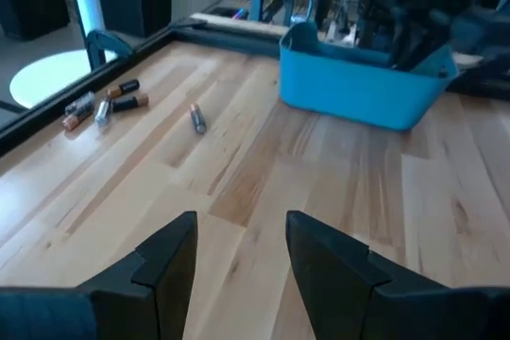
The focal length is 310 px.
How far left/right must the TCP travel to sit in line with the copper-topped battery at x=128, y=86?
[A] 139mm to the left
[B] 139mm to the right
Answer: [A]
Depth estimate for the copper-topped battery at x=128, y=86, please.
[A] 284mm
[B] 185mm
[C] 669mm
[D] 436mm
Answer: [D]
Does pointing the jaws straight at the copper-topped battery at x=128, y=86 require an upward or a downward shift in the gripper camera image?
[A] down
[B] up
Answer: [B]
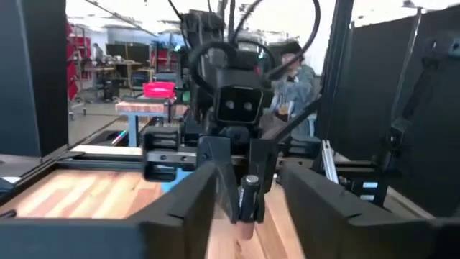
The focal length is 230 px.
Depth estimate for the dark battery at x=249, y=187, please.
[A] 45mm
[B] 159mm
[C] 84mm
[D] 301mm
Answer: [B]
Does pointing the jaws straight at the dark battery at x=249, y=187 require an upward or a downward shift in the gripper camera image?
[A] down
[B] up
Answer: [A]
